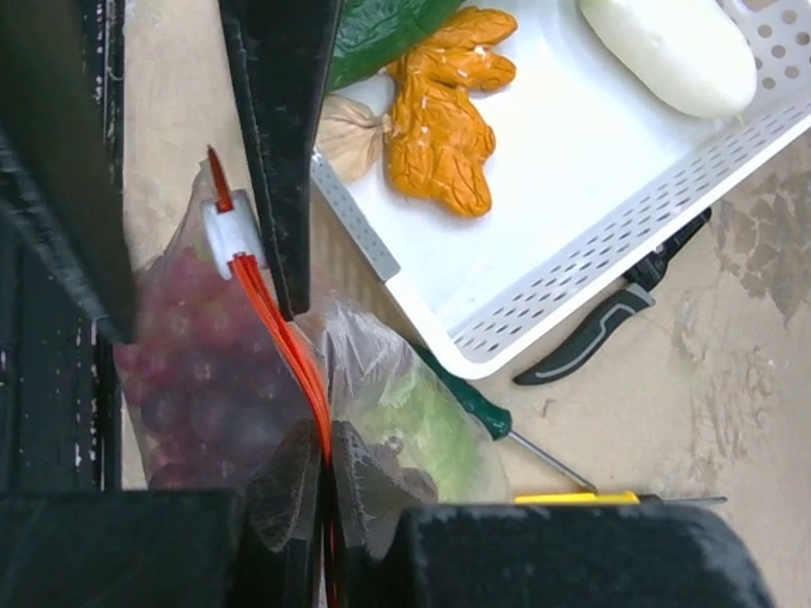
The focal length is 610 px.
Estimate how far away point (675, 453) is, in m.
0.390
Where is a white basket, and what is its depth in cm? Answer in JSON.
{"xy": [489, 277], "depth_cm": 37.5}
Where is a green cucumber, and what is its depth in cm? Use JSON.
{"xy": [410, 2], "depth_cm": 32.9}
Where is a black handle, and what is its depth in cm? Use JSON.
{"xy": [630, 299], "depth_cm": 38.3}
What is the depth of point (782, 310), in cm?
41.0
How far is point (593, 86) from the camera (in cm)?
39.5
